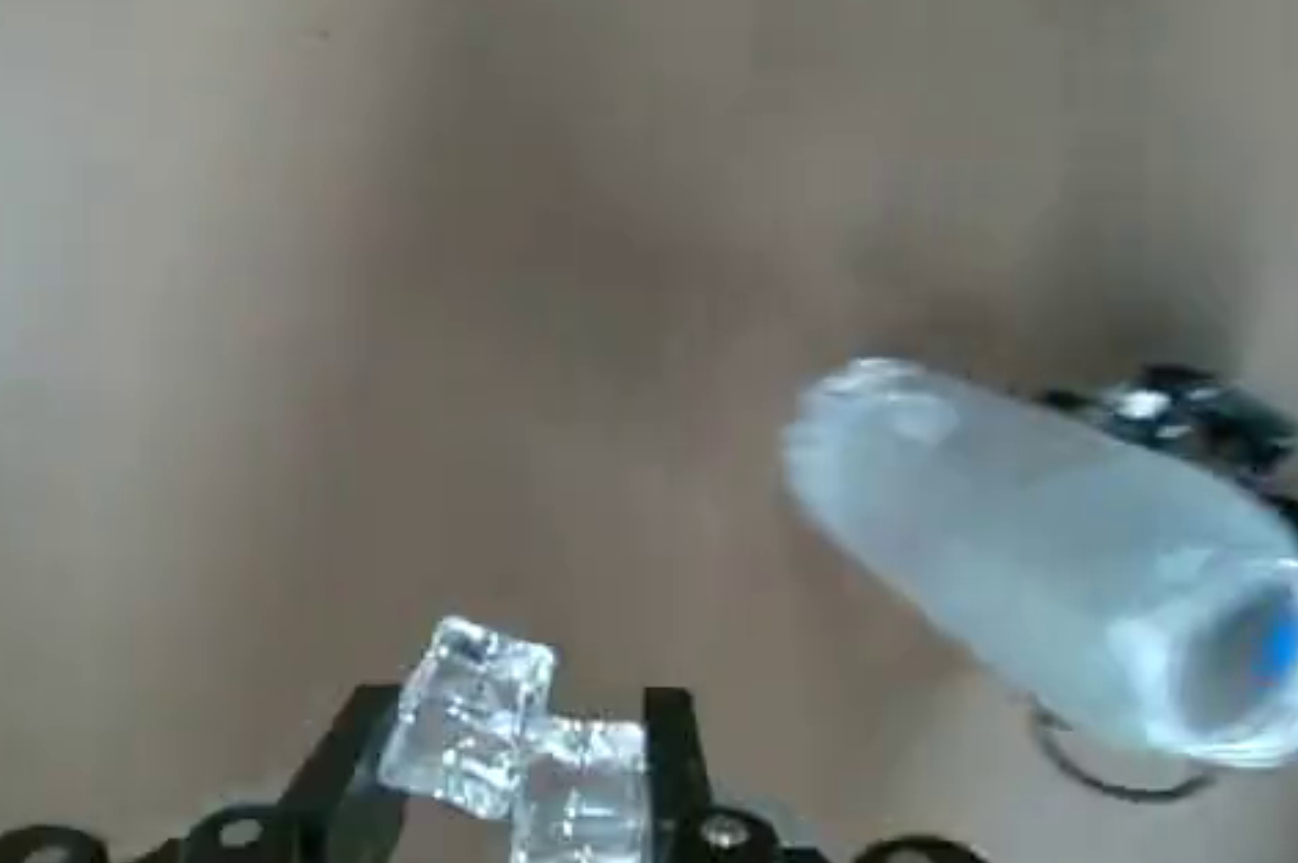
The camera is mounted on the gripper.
Input: What depth would a depth sensor at the camera report for the bottle near [1120, 584]?
1. 60 cm
2. 29 cm
Output: 2. 29 cm
Input: How broad is the tiny translucent ice cube near [479, 682]?
1. 2 cm
2. 13 cm
3. 7 cm
4. 3 cm
Output: 1. 2 cm
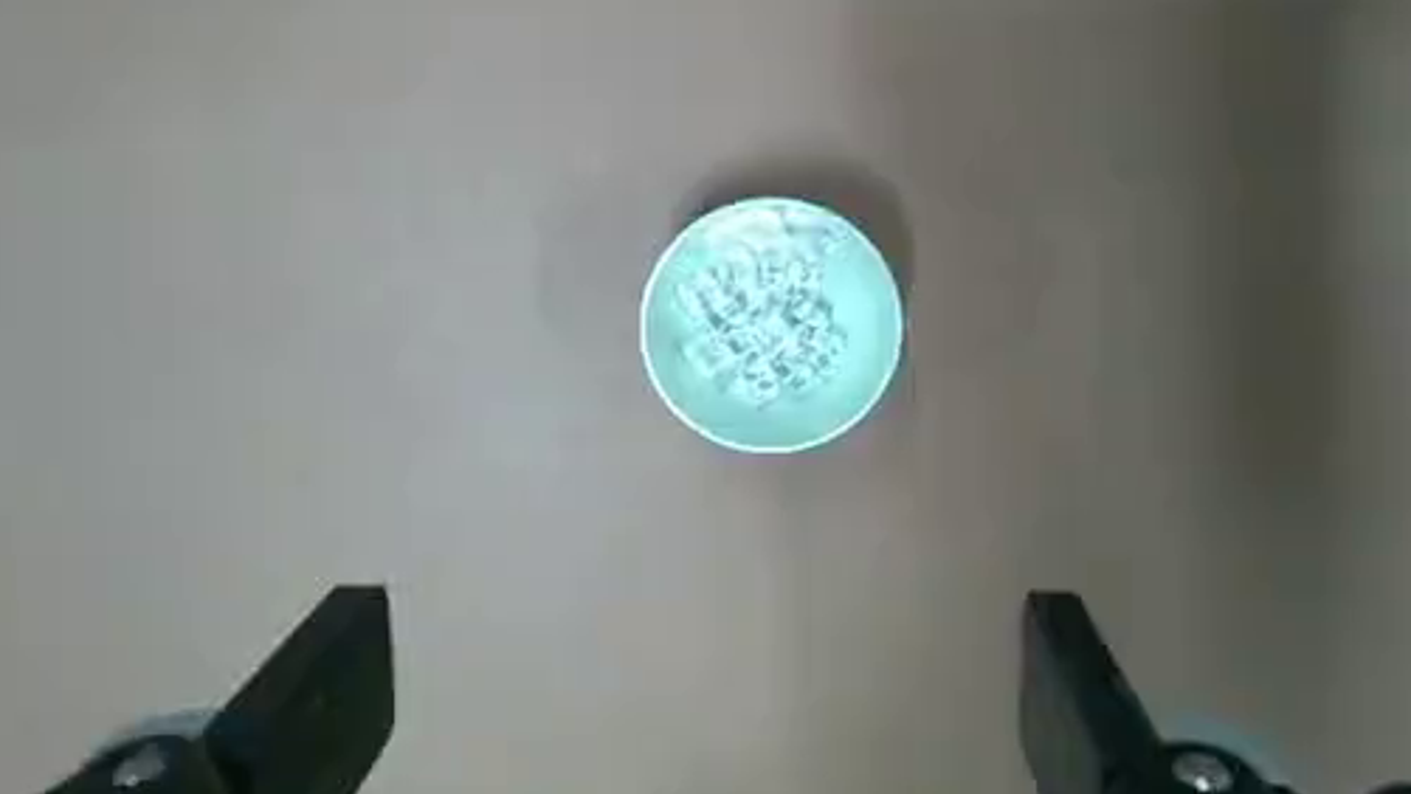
Input: What depth would a depth sensor at the camera report for the small teal bowl?
1. 94 cm
2. 151 cm
3. 59 cm
Output: 3. 59 cm
Input: How broad is the small teal bowl?
1. 14 cm
2. 7 cm
Output: 1. 14 cm
